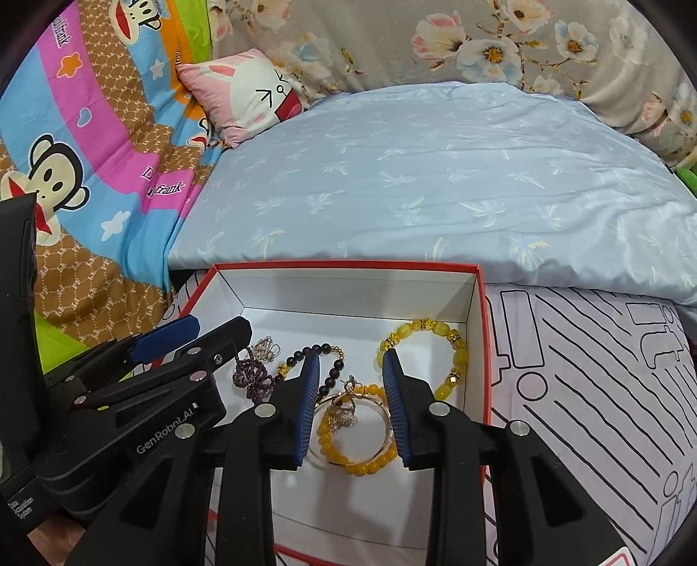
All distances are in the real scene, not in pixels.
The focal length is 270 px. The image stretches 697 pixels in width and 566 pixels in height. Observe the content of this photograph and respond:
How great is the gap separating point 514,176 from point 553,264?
16.1 cm

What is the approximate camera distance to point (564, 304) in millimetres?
189

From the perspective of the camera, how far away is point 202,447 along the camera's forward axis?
0.06m

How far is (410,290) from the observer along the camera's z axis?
0.20m

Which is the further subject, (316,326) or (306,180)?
(306,180)

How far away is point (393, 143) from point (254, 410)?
45.0 cm

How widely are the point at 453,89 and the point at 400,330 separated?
812mm

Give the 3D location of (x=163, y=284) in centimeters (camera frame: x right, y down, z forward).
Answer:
(-27.5, -1.2, 33.1)

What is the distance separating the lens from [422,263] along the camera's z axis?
178 mm

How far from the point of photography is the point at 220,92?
0.54 metres

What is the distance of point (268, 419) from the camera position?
0.07m

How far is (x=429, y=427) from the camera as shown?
7.3 centimetres

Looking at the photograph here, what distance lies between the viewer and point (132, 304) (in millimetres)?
324

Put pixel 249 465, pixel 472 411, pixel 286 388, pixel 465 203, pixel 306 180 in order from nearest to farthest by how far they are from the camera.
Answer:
pixel 249 465
pixel 286 388
pixel 472 411
pixel 465 203
pixel 306 180

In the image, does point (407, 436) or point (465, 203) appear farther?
point (465, 203)

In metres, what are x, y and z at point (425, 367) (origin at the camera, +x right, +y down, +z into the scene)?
(0.057, 0.056, 0.192)

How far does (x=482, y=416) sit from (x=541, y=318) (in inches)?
5.34
